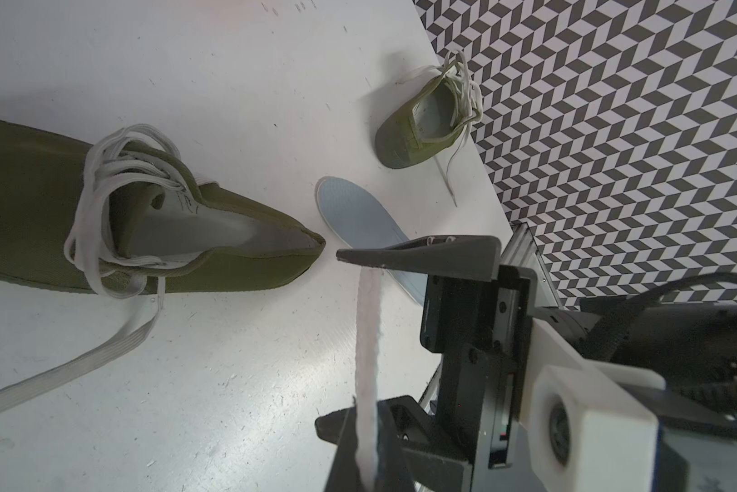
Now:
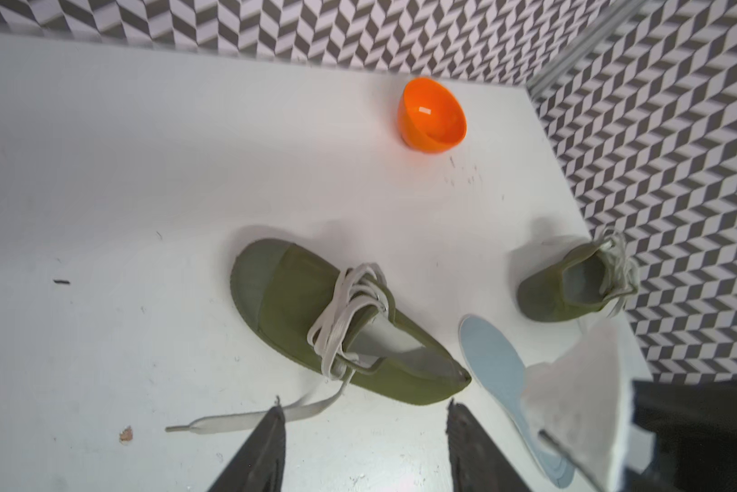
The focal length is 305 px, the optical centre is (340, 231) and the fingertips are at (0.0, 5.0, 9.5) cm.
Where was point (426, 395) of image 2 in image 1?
[283, 273]
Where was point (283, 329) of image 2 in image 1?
[28, 256]
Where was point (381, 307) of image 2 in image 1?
[173, 185]
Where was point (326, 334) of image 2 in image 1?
[81, 241]
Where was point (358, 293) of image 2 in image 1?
[119, 171]
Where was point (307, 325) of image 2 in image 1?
[62, 238]
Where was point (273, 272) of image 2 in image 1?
out of view
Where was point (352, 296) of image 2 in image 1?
[104, 177]
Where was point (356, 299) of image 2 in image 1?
[111, 179]
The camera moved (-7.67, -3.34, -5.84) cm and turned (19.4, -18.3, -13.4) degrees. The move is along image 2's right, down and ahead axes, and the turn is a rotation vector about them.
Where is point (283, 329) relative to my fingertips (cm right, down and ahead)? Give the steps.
Same point in image 1: (28, 256)
Lens distortion: small
Corrected for the turn = (28, 256) rotated by (-19.4, 18.3, 13.4) degrees = (165, 296)
Parallax in x = 165 - 283 = -118 px
Pixels from centre = 165 - 340 = -175 px
Depth = (focal length * move right - pixels from centre * move ahead) / parallax = (305 * (-7.67) - (-175) * (-5.84)) / (-118) = (-2339.35 - 1022) / (-118) = -3361.35 / (-118) = 28.5 cm
Right of the camera ~ -5.4 cm
Down from the camera ~ 8.6 cm
Offset = (right, down, depth) - fingertips = (-5.4, 8.6, 28.5) - (0.0, 5.0, 9.5) = (-5.4, 3.6, 19.0) cm
Is that point where the fingertips would close? no
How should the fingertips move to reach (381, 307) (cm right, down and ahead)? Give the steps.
Same point in image 1: (173, 185)
Lens distortion: small
Corrected for the turn = (173, 185) rotated by (-19.4, 18.3, 13.4) degrees = (286, 266)
Parallax in x = 286 - 381 = -95 px
Pixels from centre = 286 - 340 = -54 px
Depth = (focal length * move right - pixels from centre * move ahead) / parallax = (305 * (-7.67) - (-54) * (-5.84)) / (-95) = (-2339.35 - 315.36) / (-95) = -2654.71 / (-95) = 27.9 cm
Right of the camera ~ 3.7 cm
Down from the camera ~ 6.6 cm
Offset = (right, down, depth) - fingertips = (3.7, 6.6, 27.9) - (0.0, 5.0, 9.5) = (3.7, 1.6, 18.4) cm
Is that point where the fingertips would close? no
